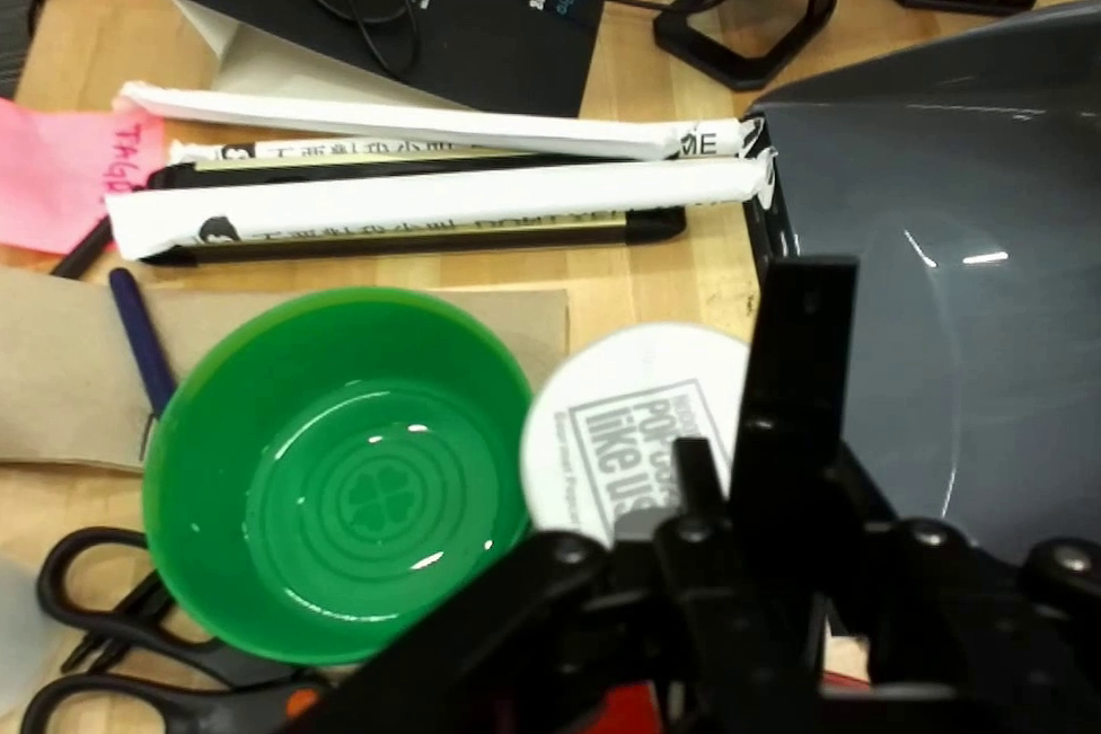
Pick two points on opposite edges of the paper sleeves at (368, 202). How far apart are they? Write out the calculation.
Physical size ~ 25.8 cm
Endpoints: (112, 227), (771, 165)
Size in pixels = sqrt((771 - 112)**2 + (227 - 165)**2) = 662 px
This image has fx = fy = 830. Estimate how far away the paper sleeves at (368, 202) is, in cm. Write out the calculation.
Depth = focal length * physical size / size in pixels = 830 * 25.8 / 662 = 32.3 cm
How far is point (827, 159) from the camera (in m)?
0.36
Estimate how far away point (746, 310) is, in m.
0.34
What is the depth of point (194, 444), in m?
0.27
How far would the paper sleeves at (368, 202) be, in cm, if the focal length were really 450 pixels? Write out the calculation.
Depth = focal length * physical size / size in pixels = 450 * 25.8 / 662 = 17.5 cm
